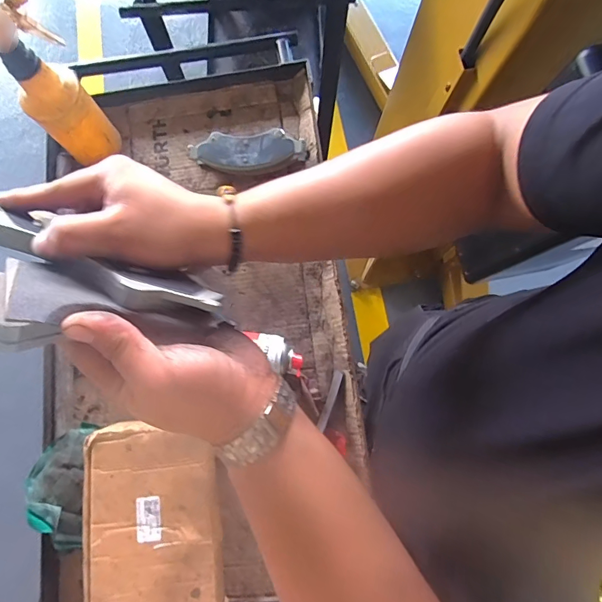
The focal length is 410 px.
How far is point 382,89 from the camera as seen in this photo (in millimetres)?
1414

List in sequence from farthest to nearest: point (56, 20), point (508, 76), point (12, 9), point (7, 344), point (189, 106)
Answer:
point (56, 20) > point (189, 106) > point (508, 76) > point (12, 9) > point (7, 344)

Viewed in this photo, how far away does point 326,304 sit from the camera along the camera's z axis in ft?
2.061

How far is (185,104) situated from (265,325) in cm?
41.0

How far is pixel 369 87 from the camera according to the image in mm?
1439

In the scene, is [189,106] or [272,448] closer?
[272,448]

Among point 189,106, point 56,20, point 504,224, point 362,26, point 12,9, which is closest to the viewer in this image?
point 504,224

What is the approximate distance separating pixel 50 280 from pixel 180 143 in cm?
51.7

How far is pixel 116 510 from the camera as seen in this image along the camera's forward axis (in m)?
0.514

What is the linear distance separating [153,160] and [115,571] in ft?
1.949

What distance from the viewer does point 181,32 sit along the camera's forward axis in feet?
5.045

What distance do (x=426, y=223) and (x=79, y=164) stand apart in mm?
607

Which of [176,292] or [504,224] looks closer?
[176,292]

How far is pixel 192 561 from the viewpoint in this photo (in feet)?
1.650

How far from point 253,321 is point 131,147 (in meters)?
0.369

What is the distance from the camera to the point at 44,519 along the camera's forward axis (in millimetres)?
530

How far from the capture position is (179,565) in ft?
1.648

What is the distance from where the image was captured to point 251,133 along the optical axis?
0.666 m

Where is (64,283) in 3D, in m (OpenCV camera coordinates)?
(-0.140, -0.011, 0.229)

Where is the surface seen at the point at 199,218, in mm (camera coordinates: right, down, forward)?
(-66, -53, 255)

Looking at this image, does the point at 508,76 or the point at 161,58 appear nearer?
the point at 508,76

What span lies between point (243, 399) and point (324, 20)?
1.407 m

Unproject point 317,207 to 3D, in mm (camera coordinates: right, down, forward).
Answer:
(10, -65, 281)
